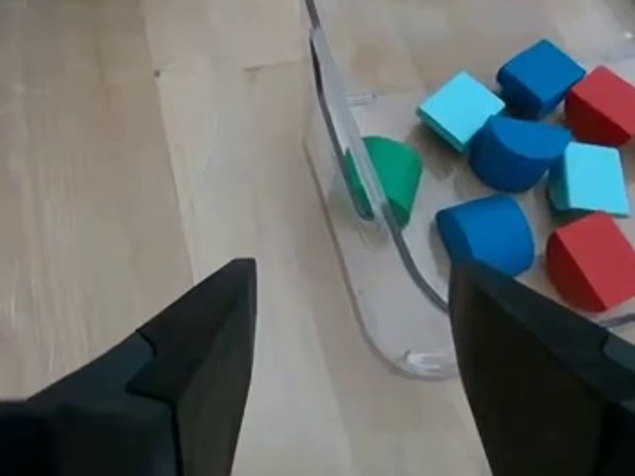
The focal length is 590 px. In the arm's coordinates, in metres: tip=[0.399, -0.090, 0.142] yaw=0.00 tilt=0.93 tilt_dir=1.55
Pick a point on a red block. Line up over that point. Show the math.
Red block: at (597, 270)
Spot straight below the gripper: (315, 428)
Offset right in the picture ≈ 0.119 m
Offset up in the picture ≈ 0.059 m
Picture right, in the arm's axes = (cos(yaw), sin(yaw)) = (cos(0.00), sin(0.00)) = (1.000, 0.000)
Picture up, in the arm's axes = (-sin(yaw), cos(yaw)) = (0.000, 1.000)
Move = offset right × picture right + offset up × picture up = 0.119 × (1.000, 0.000) + 0.059 × (0.000, 1.000) = (0.119, 0.059) m
Target = tip + move = (0.399, -0.090) + (0.119, 0.059) = (0.518, -0.031) m
Length of the move = √(0.119² + 0.059²) = 0.133 m
Already lined up (within 0.02 m)? 0.133 ≥ 0.02, so no
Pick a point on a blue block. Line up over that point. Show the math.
Blue block: at (462, 105)
Spot straight below the gripper: (315, 428)
Offset right in the picture ≈ 0.073 m
Offset up in the picture ≈ 0.145 m
Picture right, in the arm's axes = (cos(yaw), sin(yaw)) = (cos(0.00), sin(0.00)) = (1.000, 0.000)
Picture up, in the arm's axes = (-sin(yaw), cos(yaw)) = (0.000, 1.000)
Move = offset right × picture right + offset up × picture up = 0.073 × (1.000, 0.000) + 0.145 × (0.000, 1.000) = (0.073, 0.145) m
Target = tip + move = (0.399, -0.090) + (0.073, 0.145) = (0.472, 0.055) m
Length of the move = √(0.073² + 0.145²) = 0.162 m
Already lined up (within 0.02 m)? 0.162 ≥ 0.02, so no
